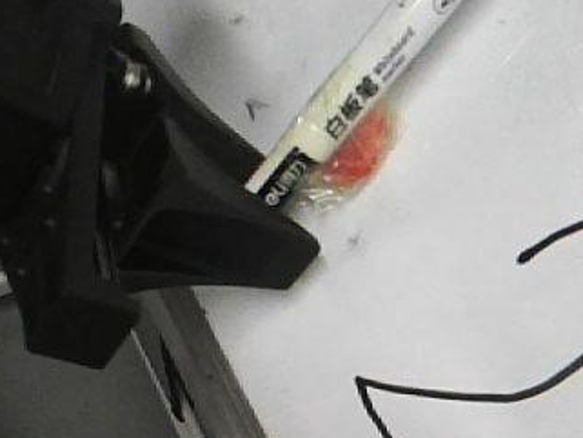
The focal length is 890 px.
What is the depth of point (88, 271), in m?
0.211
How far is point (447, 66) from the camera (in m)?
0.266
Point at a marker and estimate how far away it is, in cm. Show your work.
Location: (378, 55)
Opposite edges: (356, 48), (395, 81)
Size in pixels = √((395 - 356)² + (81 - 48)²) = 51 px
Actual size ≈ 1.4 cm
Depth = focal length · actual size / size in pixels = 890 · 1.4 / 51 = 24.4 cm
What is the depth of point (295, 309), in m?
0.298
